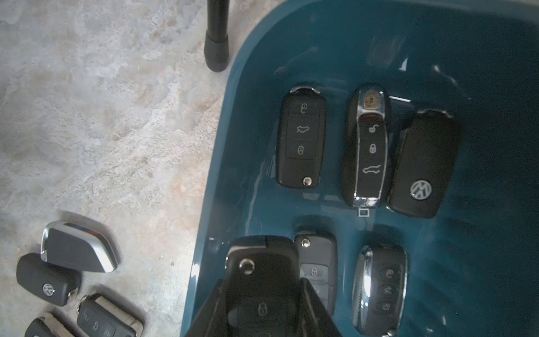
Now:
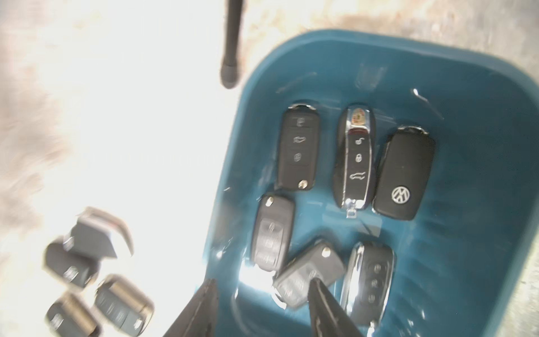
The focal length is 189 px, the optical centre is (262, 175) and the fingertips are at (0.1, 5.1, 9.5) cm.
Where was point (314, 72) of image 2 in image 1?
[318, 47]
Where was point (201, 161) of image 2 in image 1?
[190, 156]
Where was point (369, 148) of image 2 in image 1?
[385, 137]
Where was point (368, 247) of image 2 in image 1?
[377, 250]
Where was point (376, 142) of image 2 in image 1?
[391, 130]
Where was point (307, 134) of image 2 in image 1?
[312, 123]
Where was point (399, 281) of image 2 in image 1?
[416, 286]
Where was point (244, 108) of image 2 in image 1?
[233, 90]
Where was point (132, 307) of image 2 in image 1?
[121, 320]
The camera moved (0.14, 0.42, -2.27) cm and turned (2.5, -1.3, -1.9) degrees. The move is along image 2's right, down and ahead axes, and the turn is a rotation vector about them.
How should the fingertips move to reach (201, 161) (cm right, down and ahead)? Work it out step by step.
Match in image 1: (190, 156)
Lens distortion: small
Corrected for the turn = (190, 156) rotated by (-2.5, 1.3, 1.9) degrees = (196, 162)
Parallax in x = 196 − 201 = -5 px, too small to triangulate
Depth ≈ 20.1 cm
Right of the camera = (x − centre x) × depth ÷ focal length = (201 − 262) × 20.1 ÷ 189 = -6.5 cm
Down from the camera = (y − centre y) × depth ÷ focal length = (161 − 175) × 20.1 ÷ 189 = -1.5 cm
Offset = (right, down, depth) − fingertips = (-6.5, -1.5, 20.1) − (0.1, 5.1, 9.5) = (-6.6, -6.6, 10.6) cm
Between the fingers? no
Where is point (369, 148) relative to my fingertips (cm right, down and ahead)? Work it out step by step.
Match in image 1: (385, 137)
Lens distortion: small
Corrected for the turn = (385, 137) rotated by (-2.5, 1.3, 1.9) degrees = (391, 149)
Parallax in x = 391 − 369 = 22 px
Pixels from centre = 391 − 262 = 129 px
Depth = (focal length × move right − pixels from centre × move ahead) ÷ parallax = (189 × 0.14 − 129 × (-2.27)) ÷ 22 = (26.46 − (-292.83)) ÷ 22 = 319.29 ÷ 22 = 14.5 cm
Right of the camera ≈ 8.3 cm
Down from the camera ≈ -1.9 cm
Offset = (right, down, depth) − fingertips = (8.3, -1.9, 14.5) − (0.1, 5.1, 9.5) = (8.2, -7.0, 5.0) cm
Between the fingers? no
